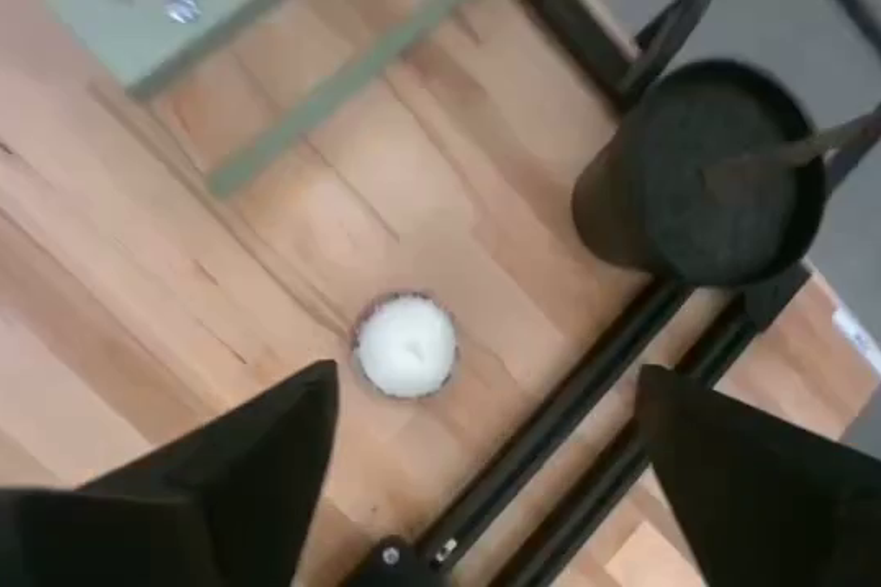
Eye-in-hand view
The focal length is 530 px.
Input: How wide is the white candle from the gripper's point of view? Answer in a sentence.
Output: To fit around the white candle, the fingers should spread 59 mm.
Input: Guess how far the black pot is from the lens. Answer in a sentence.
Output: The black pot appears at a camera distance of 250 mm.
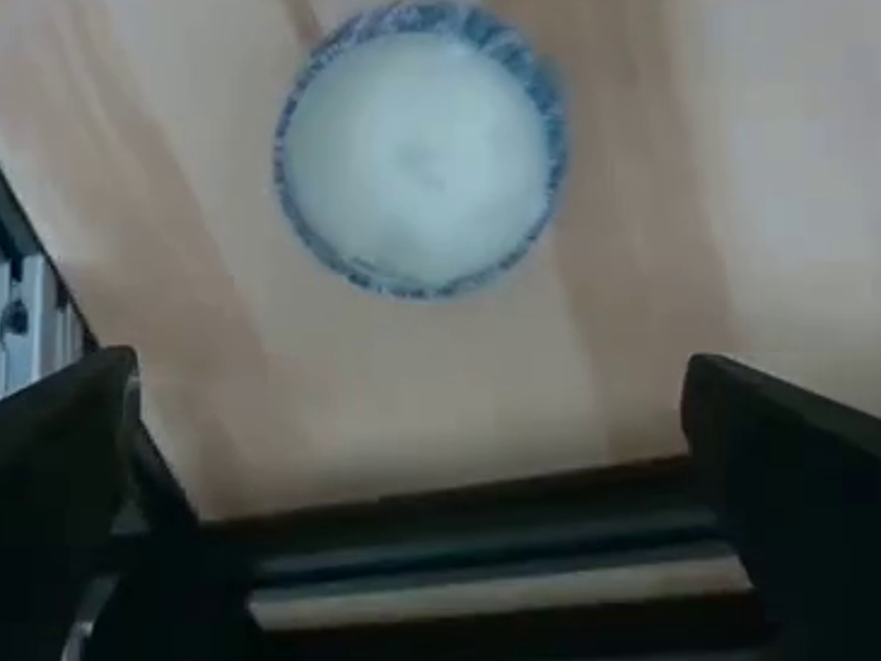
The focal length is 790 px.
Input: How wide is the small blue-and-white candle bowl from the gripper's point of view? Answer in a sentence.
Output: To fit around the small blue-and-white candle bowl, the fingers should spread 68 mm.
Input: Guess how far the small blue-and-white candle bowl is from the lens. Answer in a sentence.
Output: The small blue-and-white candle bowl appears at a camera distance of 182 mm.
